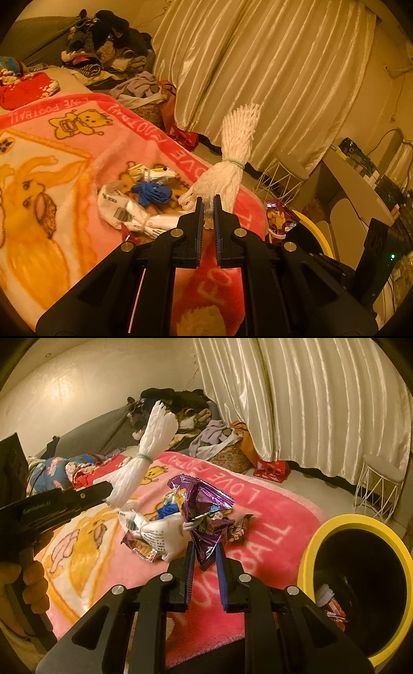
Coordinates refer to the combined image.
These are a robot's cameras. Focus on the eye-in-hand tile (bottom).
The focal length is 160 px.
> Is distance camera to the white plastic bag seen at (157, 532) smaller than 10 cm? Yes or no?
No
